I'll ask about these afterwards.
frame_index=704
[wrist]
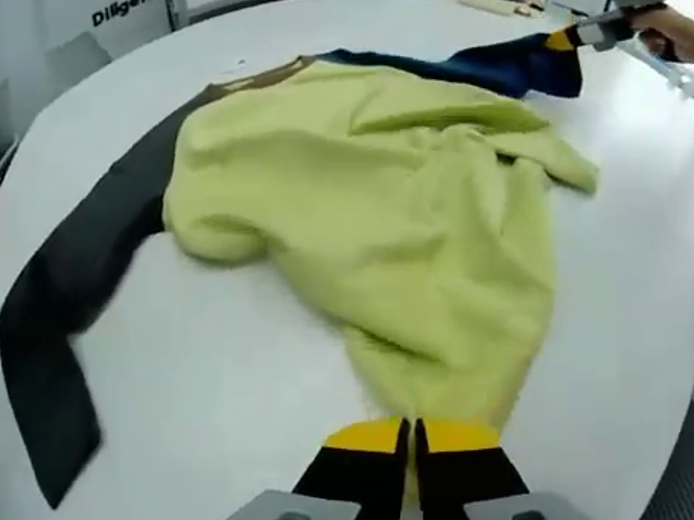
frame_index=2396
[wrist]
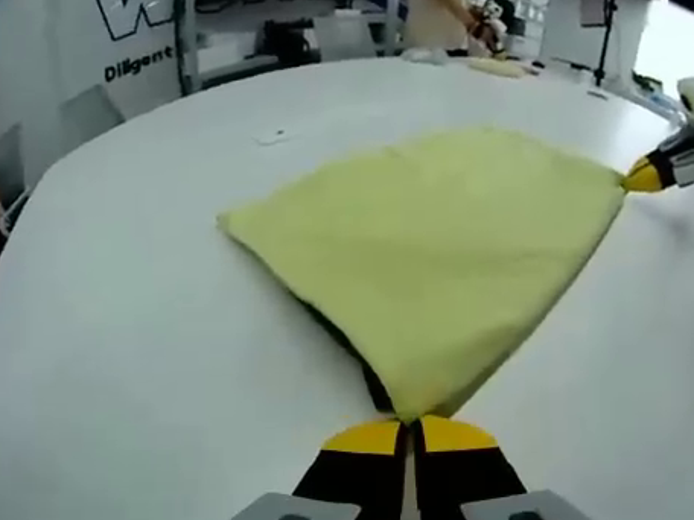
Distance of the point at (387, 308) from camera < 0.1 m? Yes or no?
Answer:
No
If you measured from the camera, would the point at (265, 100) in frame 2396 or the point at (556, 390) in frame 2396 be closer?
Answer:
The point at (556, 390) in frame 2396 is closer.
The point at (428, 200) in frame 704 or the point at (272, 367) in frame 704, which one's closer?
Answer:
The point at (272, 367) in frame 704 is in front.
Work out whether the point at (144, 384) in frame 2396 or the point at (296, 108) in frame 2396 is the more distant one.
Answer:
The point at (296, 108) in frame 2396 is more distant.
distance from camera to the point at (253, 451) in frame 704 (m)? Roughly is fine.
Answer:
Roughly 0.12 m.
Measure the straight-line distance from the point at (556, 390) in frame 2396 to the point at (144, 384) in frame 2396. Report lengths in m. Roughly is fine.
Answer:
Close to 0.21 m.
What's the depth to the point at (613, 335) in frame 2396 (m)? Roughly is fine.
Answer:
0.14 m, roughly.
